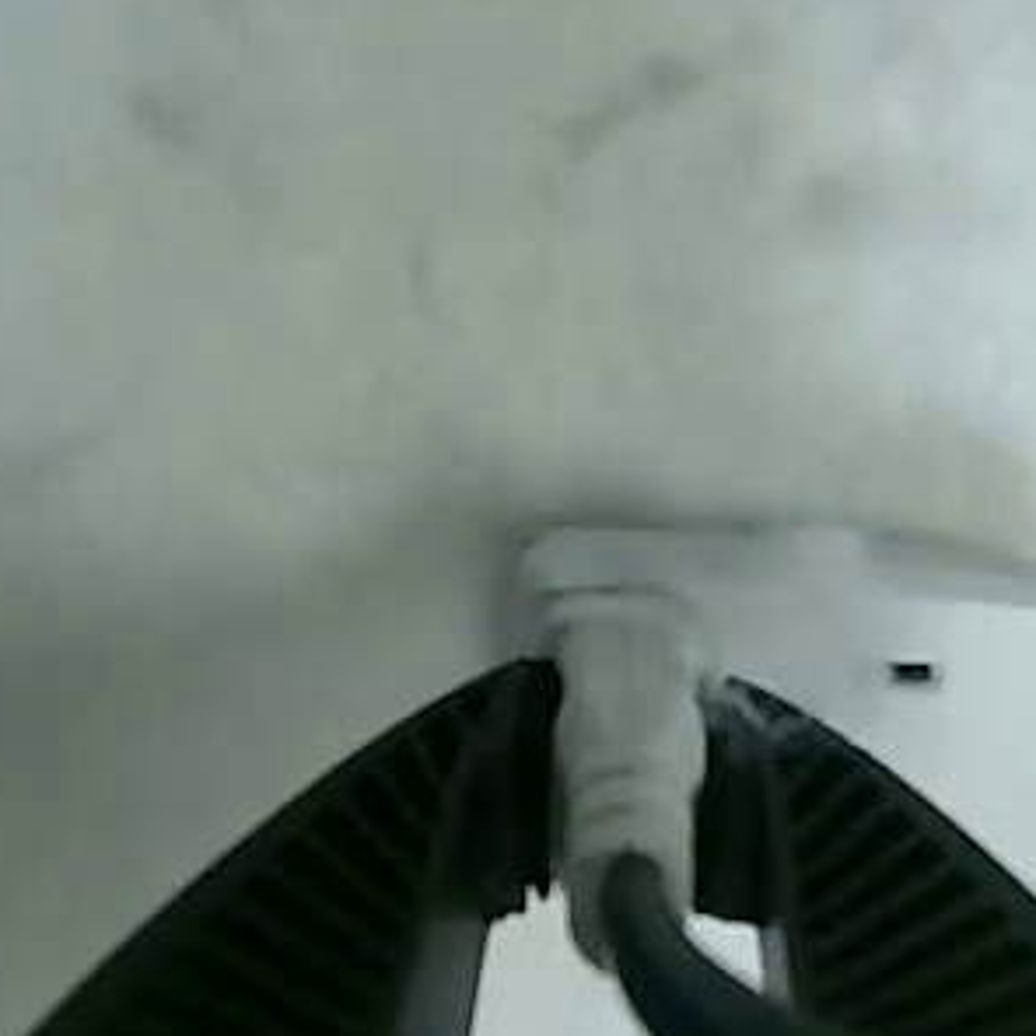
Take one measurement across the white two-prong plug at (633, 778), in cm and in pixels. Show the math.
Actual size ≈ 1.1 cm
Endpoints: (559, 783), (702, 774)
Size in the image = √((702 - 559)² + (783 - 774)²) = 143 px
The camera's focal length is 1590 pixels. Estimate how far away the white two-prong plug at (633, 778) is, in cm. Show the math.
Distance from the camera = focal length × actual size / size in the image = 1590 × 1.1 / 143 = 12.2 cm
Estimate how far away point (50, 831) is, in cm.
14.0
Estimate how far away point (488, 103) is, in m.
0.133
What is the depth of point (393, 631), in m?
0.139
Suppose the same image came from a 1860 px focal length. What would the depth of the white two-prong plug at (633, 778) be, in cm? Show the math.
Distance from the camera = focal length × actual size / size in the image = 1860 × 1.1 / 143 = 14.3 cm
